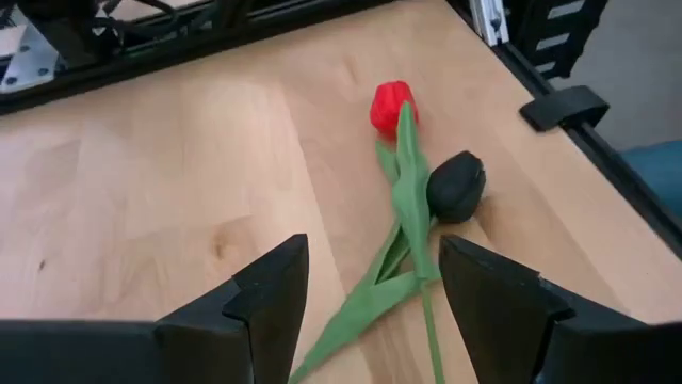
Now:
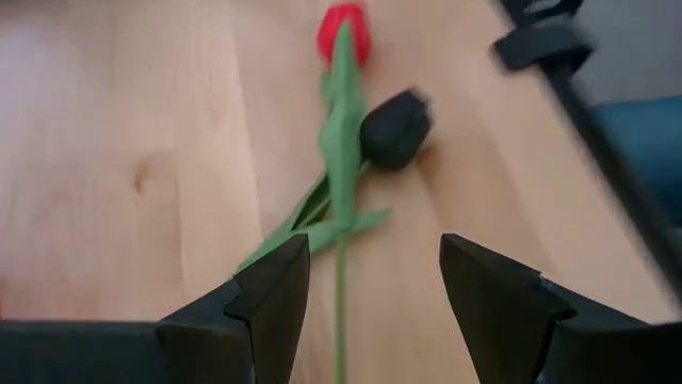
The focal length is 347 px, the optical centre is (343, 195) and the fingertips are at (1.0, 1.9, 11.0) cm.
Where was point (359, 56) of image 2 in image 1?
[416, 123]
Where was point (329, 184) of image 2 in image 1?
[406, 236]
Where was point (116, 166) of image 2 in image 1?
[196, 235]
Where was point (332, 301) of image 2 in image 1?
[428, 351]
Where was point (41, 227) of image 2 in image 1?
[130, 295]
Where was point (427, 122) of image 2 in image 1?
[484, 176]
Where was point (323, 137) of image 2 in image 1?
[394, 193]
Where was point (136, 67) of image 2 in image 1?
[206, 148]
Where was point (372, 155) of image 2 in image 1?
[438, 210]
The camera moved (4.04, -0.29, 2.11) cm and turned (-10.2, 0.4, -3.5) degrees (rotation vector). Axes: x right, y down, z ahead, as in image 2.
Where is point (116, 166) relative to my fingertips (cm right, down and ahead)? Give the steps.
In image 1: (196, 235)
Lens distortion: small
Without the rotation = (196, 235) rotated by (10.2, -0.4, 3.5) degrees = (193, 164)
Disparity in x = 193 - 116 = 77 px
Pixels from centre = 193 - 343 = -150 px
Depth = (focal length × move right - pixels from centre × move ahead) / disparity = (347 × 4.04 - (-150) × 2.11) / 77 = (1401.88 - (-316.5)) / 77 = 1718.38 / 77 = 22.3 cm
Right of the camera ≈ -14.8 cm
Down from the camera ≈ -1.9 cm
From the fingertips = (right, down, depth) - fingertips = (-14.8, -1.9, 22.3) - (1.0, 1.9, 11.0) = (-15.8, -3.8, 11.3) cm
Between the fingers? no
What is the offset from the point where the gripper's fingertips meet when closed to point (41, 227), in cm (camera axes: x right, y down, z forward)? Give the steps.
In image 1: (130, 295)
Lens distortion: small
Without the rotation = (130, 295) rotated by (10.2, -0.4, 3.5) degrees = (130, 218)
Disparity in x = 130 - 41 = 89 px
Pixels from centre = 130 - 343 = -213 px
Depth = (focal length × move right - pixels from centre × move ahead) / disparity = (347 × 4.04 - (-213) × 2.11) / 89 = (1401.88 - (-449.43)) / 89 = 1851.31 / 89 = 20.8 cm
Right of the camera ≈ -18.4 cm
Down from the camera ≈ 2.0 cm
From the fingertips = (right, down, depth) - fingertips = (-18.4, 2.0, 20.8) - (1.0, 1.9, 11.0) = (-19.4, 0.1, 9.8) cm
Between the fingers? no
